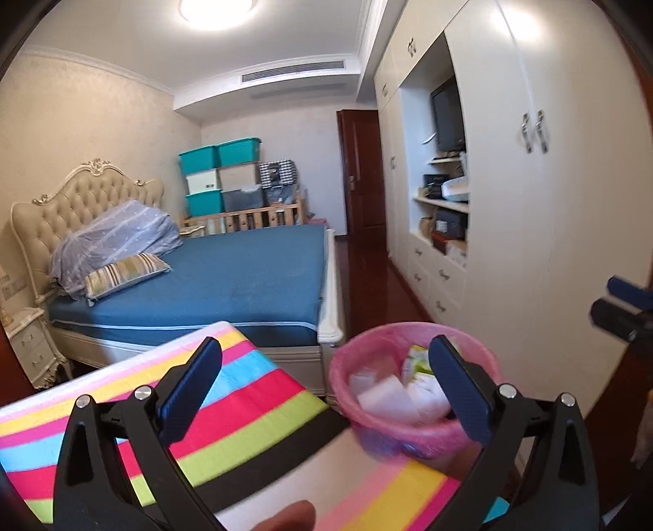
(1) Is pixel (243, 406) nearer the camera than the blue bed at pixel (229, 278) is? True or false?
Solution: true
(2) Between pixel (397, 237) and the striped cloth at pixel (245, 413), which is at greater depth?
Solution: pixel (397, 237)
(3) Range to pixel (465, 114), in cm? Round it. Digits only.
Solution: 84
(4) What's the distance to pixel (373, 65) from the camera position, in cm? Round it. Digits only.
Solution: 207
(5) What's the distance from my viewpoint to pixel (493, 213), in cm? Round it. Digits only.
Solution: 81
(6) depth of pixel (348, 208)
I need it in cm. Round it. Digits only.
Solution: 382
